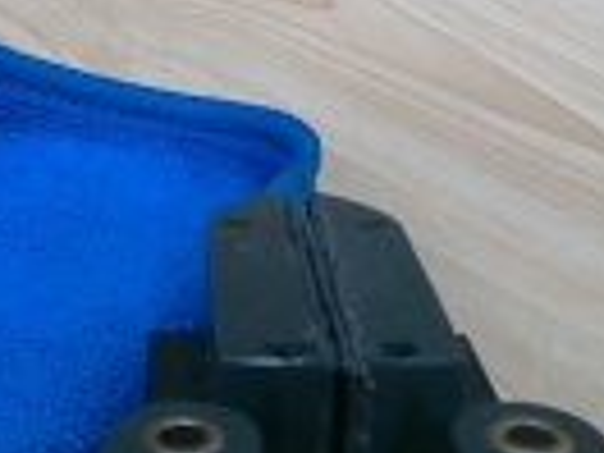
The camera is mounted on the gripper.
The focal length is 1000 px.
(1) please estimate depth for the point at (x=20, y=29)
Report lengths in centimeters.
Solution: The camera is 21.5 centimeters from the point at (x=20, y=29).
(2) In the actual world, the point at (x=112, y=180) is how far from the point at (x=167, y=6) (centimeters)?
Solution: Somewhere around 7.2 centimeters.
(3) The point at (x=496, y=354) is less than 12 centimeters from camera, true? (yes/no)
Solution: No.
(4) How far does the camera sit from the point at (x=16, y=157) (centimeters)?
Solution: Looks like 16.5 centimeters.
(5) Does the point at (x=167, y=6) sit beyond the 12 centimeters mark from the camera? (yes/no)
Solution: Yes.
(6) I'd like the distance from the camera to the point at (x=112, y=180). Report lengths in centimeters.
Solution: It's 16.5 centimeters away.
